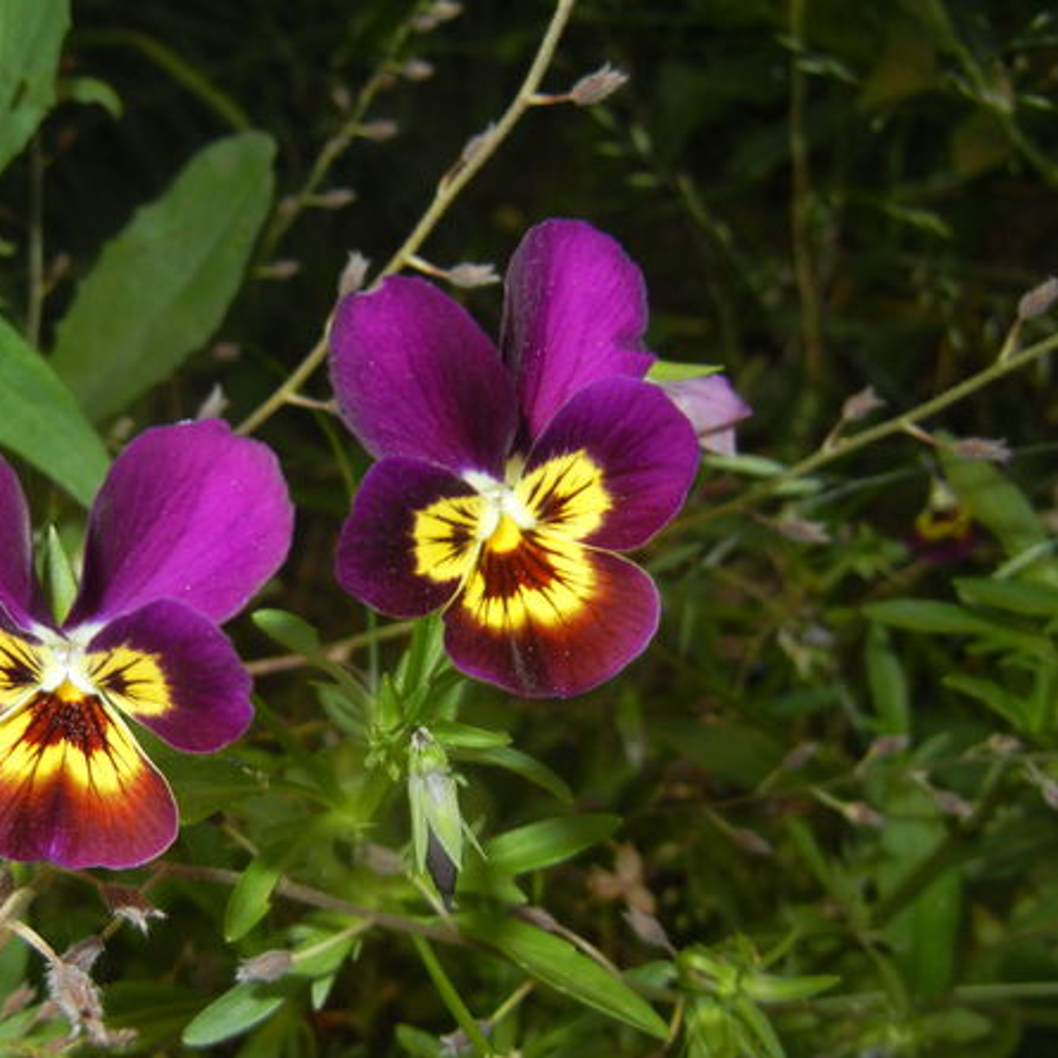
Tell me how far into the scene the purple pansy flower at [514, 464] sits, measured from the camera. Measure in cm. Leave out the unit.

12.1

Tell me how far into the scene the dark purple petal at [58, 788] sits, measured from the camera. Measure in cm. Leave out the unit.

11.2

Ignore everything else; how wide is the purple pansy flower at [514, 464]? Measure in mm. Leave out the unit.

20

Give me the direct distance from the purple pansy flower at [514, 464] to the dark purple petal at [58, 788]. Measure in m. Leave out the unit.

0.035

